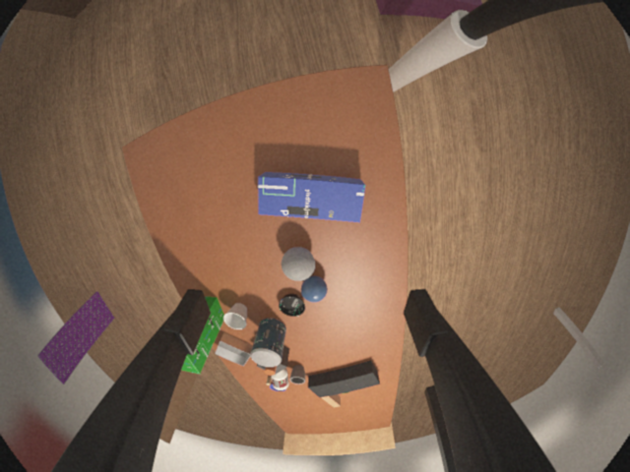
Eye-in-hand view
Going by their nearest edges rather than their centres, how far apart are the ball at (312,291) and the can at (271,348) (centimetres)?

12.6

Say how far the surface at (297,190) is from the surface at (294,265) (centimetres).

13.7

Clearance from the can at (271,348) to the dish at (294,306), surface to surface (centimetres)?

4.0

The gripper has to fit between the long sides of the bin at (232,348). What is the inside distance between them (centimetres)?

7.8

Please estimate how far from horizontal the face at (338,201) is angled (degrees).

0

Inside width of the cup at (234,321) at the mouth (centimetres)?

5.5

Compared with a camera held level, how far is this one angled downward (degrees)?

65

